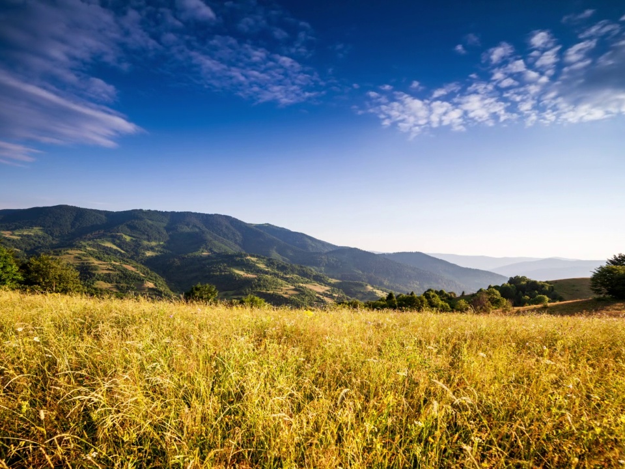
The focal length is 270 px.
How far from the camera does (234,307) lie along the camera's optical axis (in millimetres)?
8271

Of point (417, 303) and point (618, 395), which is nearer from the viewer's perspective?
point (618, 395)

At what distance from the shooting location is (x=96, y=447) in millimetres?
1890

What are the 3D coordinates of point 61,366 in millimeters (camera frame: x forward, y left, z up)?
(2870, 2840, -1501)

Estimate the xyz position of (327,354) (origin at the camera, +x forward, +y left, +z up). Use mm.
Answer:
(4170, -207, -1869)

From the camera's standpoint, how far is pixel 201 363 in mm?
3230

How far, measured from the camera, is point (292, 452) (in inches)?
82.3

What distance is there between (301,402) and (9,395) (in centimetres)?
290

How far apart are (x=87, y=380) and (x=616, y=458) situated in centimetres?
504

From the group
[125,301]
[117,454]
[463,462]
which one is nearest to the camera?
[117,454]

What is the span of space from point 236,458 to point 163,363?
1.47 metres

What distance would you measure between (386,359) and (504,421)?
56.0 inches

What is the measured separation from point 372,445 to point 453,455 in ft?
2.36

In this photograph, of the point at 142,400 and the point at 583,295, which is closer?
the point at 142,400

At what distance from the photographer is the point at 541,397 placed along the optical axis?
124 inches

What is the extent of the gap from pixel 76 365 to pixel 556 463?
16.5 ft

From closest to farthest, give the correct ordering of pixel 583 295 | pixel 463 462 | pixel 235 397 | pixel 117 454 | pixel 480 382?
pixel 117 454 → pixel 463 462 → pixel 235 397 → pixel 480 382 → pixel 583 295

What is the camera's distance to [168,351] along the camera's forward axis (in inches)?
139

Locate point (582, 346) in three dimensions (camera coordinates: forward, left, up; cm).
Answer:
(536, -499, -212)

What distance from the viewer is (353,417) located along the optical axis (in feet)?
8.15

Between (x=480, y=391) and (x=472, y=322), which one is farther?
(x=472, y=322)

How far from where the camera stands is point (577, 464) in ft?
7.83

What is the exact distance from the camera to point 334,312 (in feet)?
28.5
